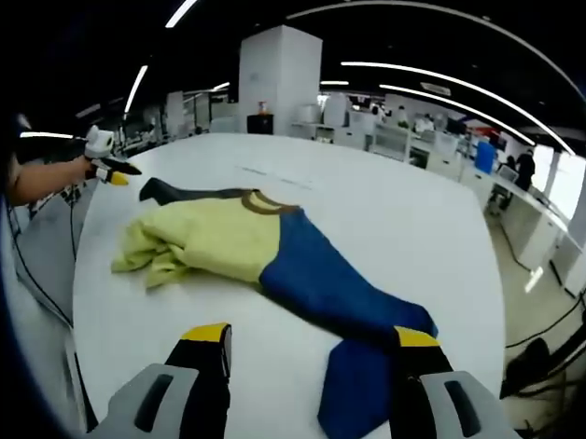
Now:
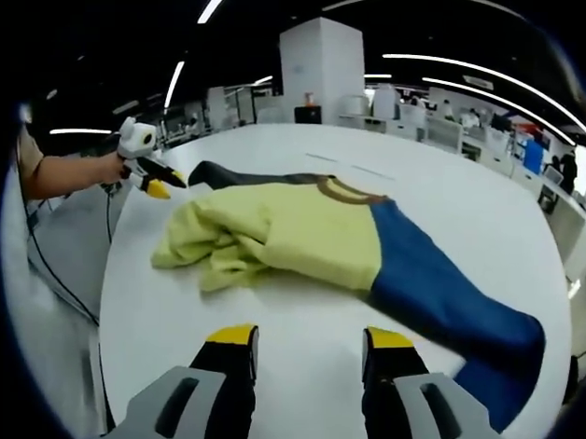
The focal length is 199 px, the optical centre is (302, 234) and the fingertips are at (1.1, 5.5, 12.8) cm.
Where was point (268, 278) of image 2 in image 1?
[191, 276]
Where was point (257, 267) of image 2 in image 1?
[182, 267]
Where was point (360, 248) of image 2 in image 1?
[259, 251]
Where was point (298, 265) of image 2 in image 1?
[208, 265]
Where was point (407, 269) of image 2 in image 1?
[295, 266]
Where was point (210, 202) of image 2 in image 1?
[153, 220]
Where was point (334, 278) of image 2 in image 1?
[234, 274]
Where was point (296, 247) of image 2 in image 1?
[207, 251]
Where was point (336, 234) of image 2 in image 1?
[241, 241]
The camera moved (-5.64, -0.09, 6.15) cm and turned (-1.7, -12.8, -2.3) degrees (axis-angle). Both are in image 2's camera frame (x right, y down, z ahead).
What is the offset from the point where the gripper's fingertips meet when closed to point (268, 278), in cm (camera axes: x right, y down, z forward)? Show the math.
In image 1: (191, 276)
Lens distortion: too large to triangulate
Depth ≈ 18.5 cm
Right of the camera ≈ -3.3 cm
Down from the camera ≈ 4.2 cm
Offset = (right, down, depth) − fingertips = (-3.3, 4.2, 18.5) − (1.1, 5.5, 12.8) = (-4.4, -1.3, 5.7) cm
Is that point where the fingertips would close? no
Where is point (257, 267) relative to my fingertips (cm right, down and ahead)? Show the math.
In image 1: (182, 267)
Lens distortion: too large to triangulate
Depth ≈ 18.2 cm
Right of the camera ≈ -4.3 cm
Down from the camera ≈ 3.1 cm
Offset = (right, down, depth) − fingertips = (-4.3, 3.1, 18.2) − (1.1, 5.5, 12.8) = (-5.4, -2.4, 5.4) cm
Is that point where the fingertips would close? no
